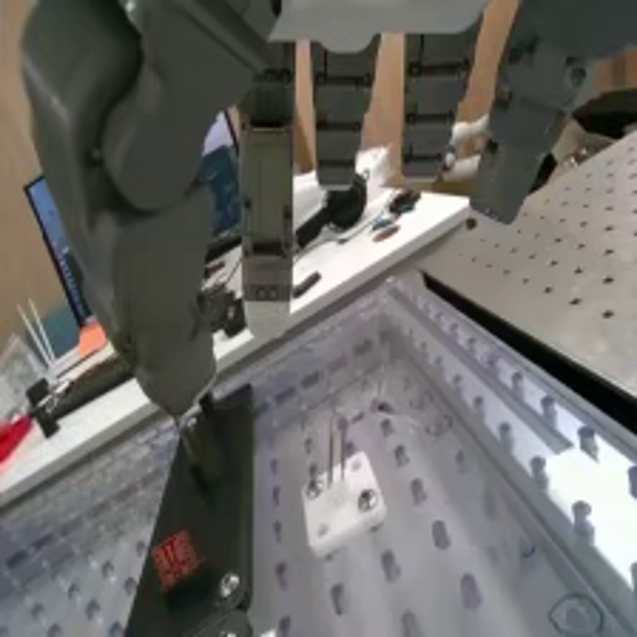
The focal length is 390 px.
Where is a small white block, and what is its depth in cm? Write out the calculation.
Position in the image: (334, 516)
Endpoints: (321, 474), (357, 533)
Size in pixels = sqrt((357 - 321)^2 + (533 - 474)^2) = 69 px
Actual size ≈ 3.8 cm
Distance = focal length * actual size / size in pixels = 390 * 3.8 / 69 = 21.5 cm
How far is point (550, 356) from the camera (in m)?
0.23
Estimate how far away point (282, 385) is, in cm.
34.7
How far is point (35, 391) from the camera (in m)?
1.00
